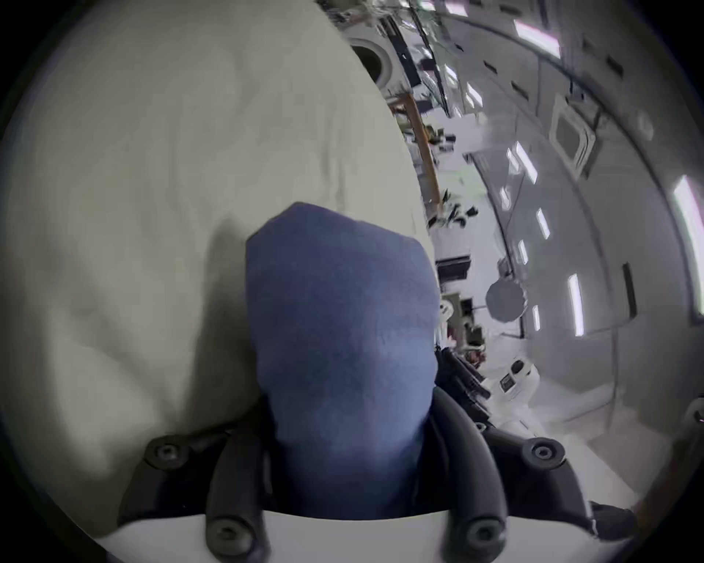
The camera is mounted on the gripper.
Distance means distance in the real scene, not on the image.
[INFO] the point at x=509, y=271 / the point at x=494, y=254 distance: 96 cm
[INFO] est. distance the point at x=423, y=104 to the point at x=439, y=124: 536 cm
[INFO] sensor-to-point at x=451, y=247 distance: 474 cm
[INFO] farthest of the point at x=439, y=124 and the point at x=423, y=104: The point at x=439, y=124
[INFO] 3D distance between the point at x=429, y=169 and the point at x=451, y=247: 341 cm
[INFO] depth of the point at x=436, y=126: 515 cm
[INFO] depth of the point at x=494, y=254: 713 cm
